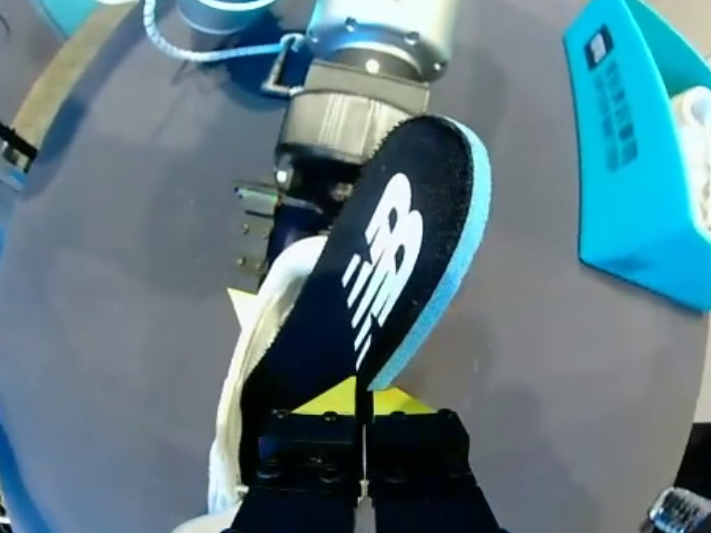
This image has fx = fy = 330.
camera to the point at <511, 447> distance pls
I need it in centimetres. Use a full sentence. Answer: The point at <511, 447> appears at a camera distance of 24.3 cm.
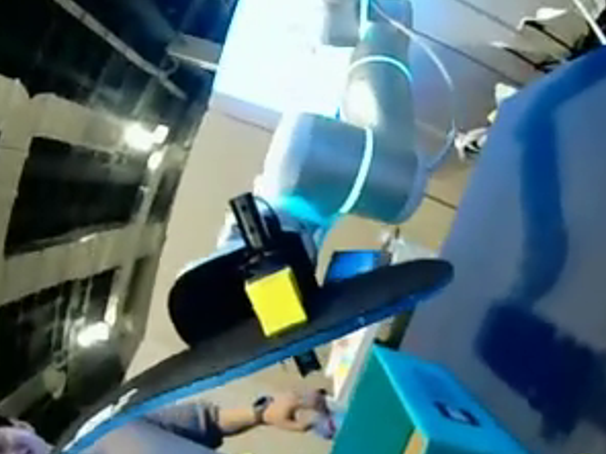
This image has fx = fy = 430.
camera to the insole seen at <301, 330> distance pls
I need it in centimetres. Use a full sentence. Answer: The insole seen at <301, 330> appears at a camera distance of 18.7 cm.
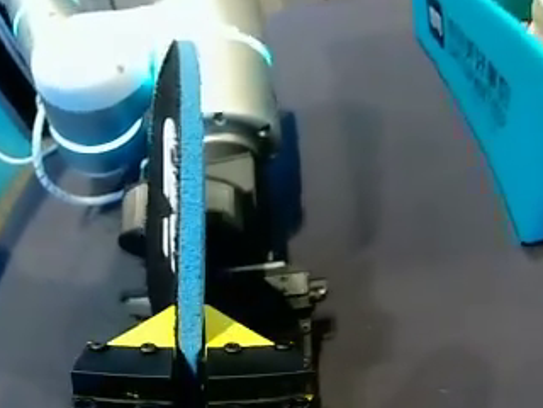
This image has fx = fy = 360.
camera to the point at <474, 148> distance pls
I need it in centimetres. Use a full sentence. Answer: The point at <474, 148> appears at a camera distance of 31.5 cm.
